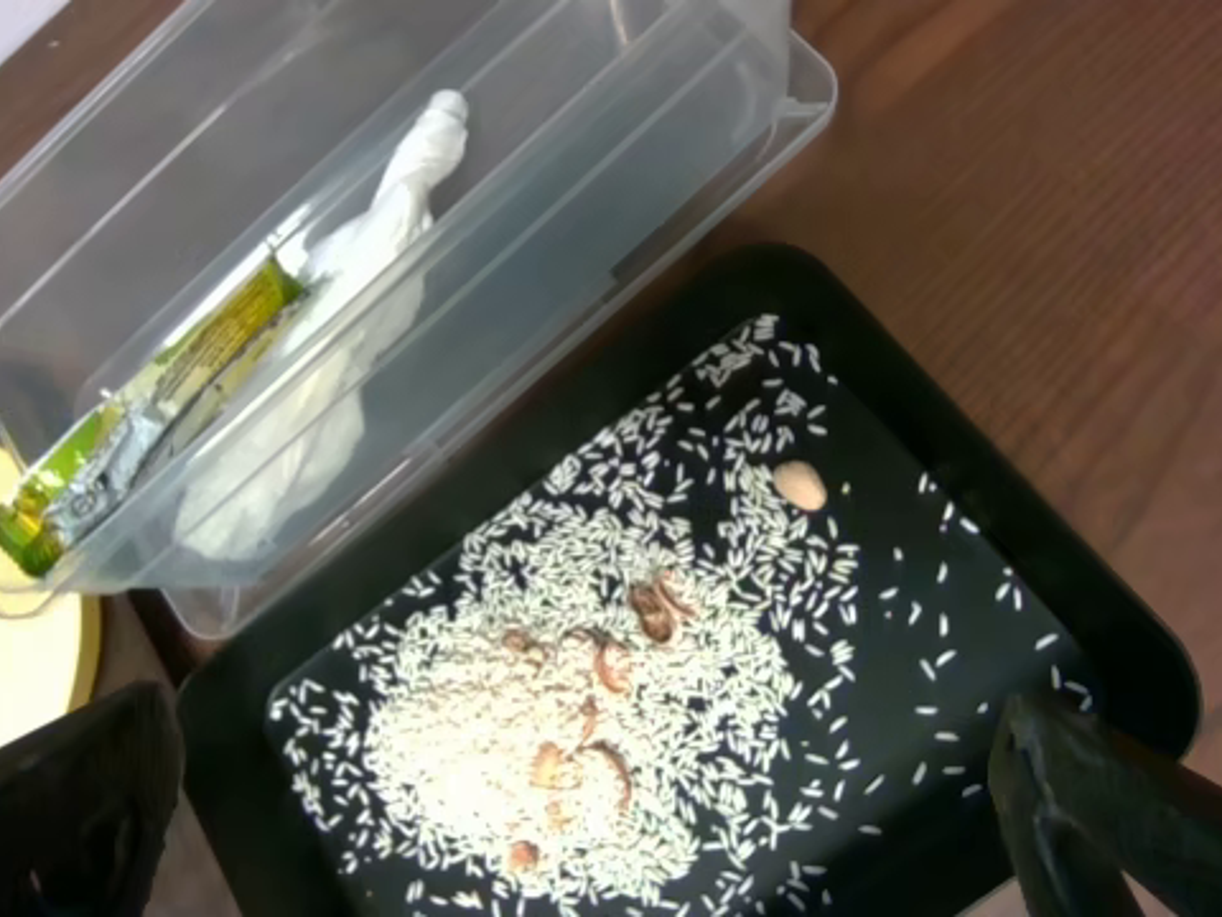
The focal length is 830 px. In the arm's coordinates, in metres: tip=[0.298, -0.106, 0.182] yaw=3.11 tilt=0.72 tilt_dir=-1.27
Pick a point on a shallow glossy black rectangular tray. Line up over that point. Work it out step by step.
Shallow glossy black rectangular tray: pixel (920, 869)
Going straight down, the gripper lands at: (732, 696)
Error right in the image ≈ 0.054 m
Error up in the image ≈ -0.049 m
Image right, in the arm's axes = (cos(yaw), sin(yaw)) = (cos(3.11), sin(3.11)) = (-1.000, 0.032)
Image up, in the arm's axes = (-sin(yaw), cos(yaw)) = (-0.032, -1.000)
Move = error right * image right + error up * image up = 0.054 * (-1.000, 0.032) + (-0.049) * (-0.032, -1.000) = (-0.052, 0.051) m
Target = tip + move = (0.298, -0.106) + (-0.052, 0.051) = (0.246, -0.055) m
Length of the move = sqrt((-0.052)^2 + 0.051^2) = 0.073 m
Lined up before the move (within 0.02 m)? 0.073 >= 0.02, so no
